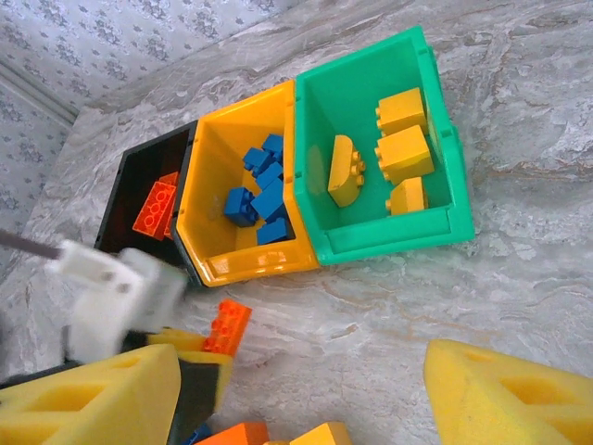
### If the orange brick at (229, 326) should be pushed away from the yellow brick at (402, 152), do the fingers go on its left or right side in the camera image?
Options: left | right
right

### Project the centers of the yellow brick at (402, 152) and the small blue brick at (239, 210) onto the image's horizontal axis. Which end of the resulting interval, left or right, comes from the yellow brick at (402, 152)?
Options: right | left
right

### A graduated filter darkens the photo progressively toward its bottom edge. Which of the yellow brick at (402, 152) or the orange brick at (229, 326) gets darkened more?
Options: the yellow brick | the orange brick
the orange brick

